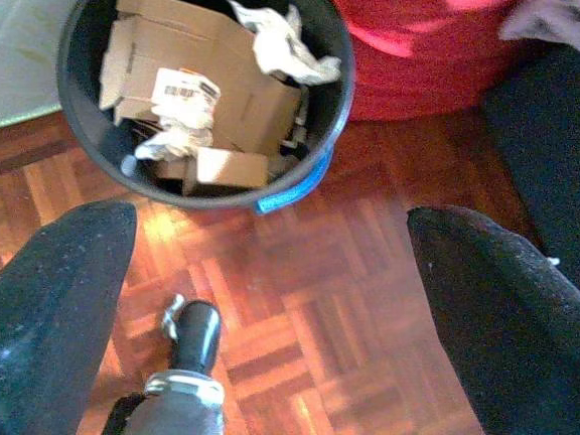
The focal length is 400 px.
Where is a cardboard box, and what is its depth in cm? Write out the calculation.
Location: (161, 31)
Edge pixels: (109, 44), (296, 106)
Size in pixels = sqrt((296 - 109)^2 + (106 - 44)^2) = 197 px
True size ≈ 22.7 cm
Distance from the camera = focal length * true size / size in pixels = 400 * 22.7 / 197 = 46.1 cm
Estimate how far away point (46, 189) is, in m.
0.657
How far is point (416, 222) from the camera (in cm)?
9.8
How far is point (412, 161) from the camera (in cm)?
69.2
